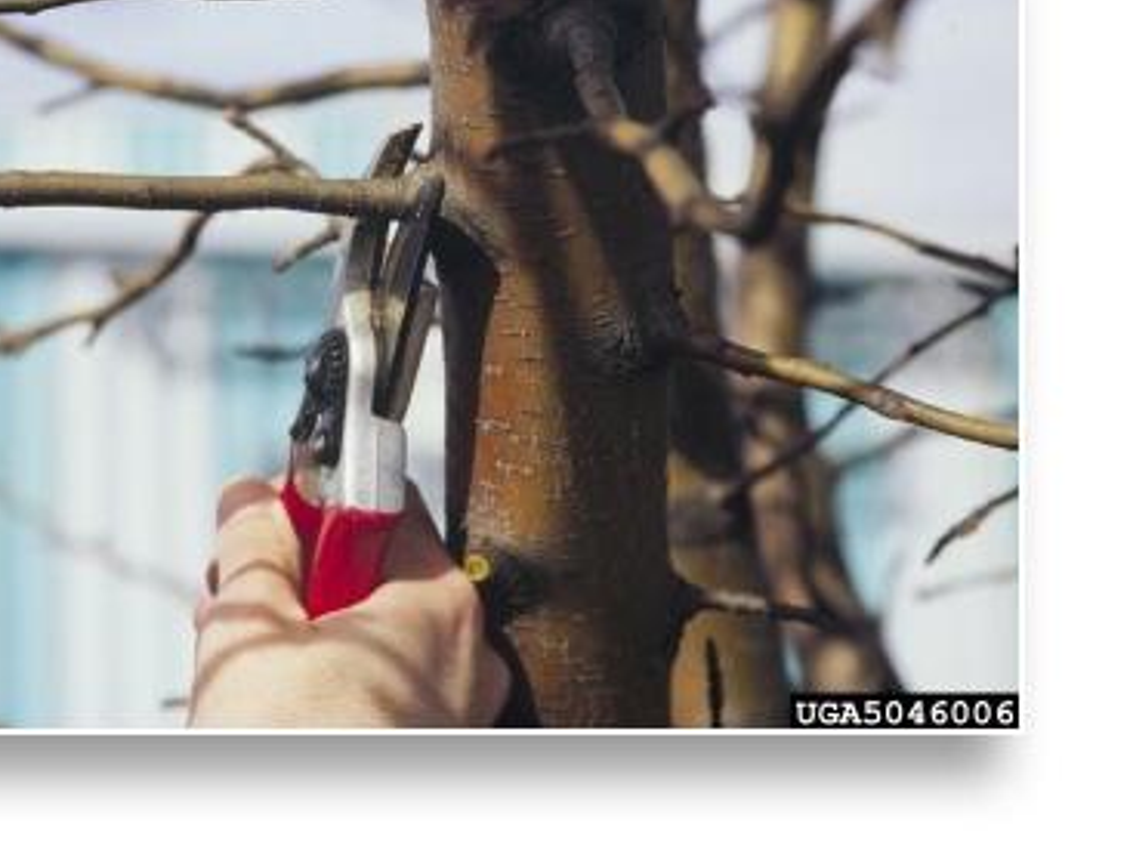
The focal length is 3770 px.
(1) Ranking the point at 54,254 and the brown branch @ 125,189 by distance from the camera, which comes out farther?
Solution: the point at 54,254
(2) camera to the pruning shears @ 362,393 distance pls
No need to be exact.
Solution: approx. 113 centimetres
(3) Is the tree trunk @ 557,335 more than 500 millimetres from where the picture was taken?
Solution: yes
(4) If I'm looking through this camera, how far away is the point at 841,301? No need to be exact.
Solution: approx. 140 centimetres
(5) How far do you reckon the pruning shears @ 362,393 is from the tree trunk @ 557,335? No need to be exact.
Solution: approx. 7 centimetres
